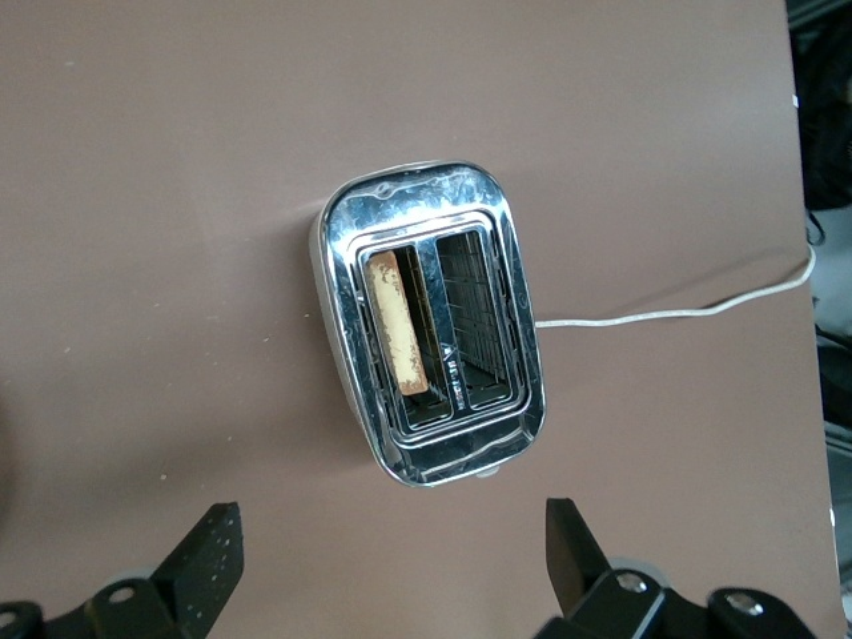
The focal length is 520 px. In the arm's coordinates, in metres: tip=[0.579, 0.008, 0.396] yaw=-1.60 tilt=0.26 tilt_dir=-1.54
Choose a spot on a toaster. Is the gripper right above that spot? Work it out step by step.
Toaster: at (433, 254)
Going straight down, the gripper lands at: (320, 342)
Offset right in the picture ~ 0.074 m
Offset up in the picture ~ 0.087 m
Picture right, in the arm's axes = (cos(yaw), sin(yaw)) = (cos(-1.60), sin(-1.60)) = (-0.029, -1.000)
Picture up, in the arm's axes = (-sin(yaw), cos(yaw)) = (1.000, -0.029)
Move = offset right * picture right + offset up * picture up = 0.074 * (-0.029, -1.000) + 0.087 * (1.000, -0.029) = (0.085, -0.077) m
Target = tip + move = (0.579, 0.008) + (0.085, -0.077) = (0.664, -0.069) m
Distance to move = sqrt(0.085**2 + (-0.077)**2) = 0.115 m
Lined up (within 0.02 m)? 0.115 >= 0.02, so no
